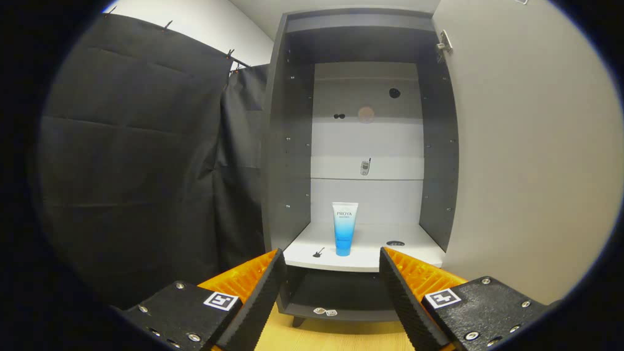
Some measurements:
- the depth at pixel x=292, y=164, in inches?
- Somewhere near 17.9 in.
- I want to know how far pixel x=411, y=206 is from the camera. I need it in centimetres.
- The camera is 54.0 cm from pixel x=411, y=206.
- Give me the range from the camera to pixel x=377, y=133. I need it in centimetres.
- It's 55.9 cm away.
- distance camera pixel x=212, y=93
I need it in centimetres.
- The camera is 100.5 cm from pixel x=212, y=93.
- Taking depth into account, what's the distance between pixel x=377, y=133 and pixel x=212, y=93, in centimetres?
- About 99.4 cm.
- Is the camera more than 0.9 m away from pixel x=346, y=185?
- nope
